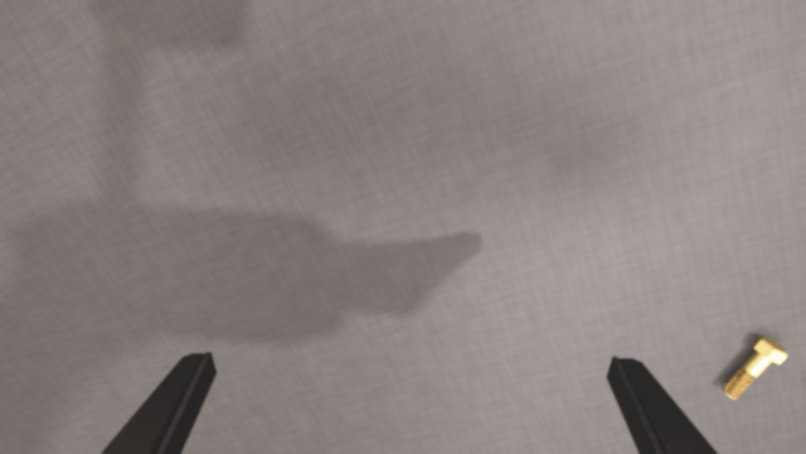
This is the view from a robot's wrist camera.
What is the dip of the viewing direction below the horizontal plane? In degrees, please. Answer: 66
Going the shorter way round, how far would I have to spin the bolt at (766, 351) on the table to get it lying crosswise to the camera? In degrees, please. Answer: 68
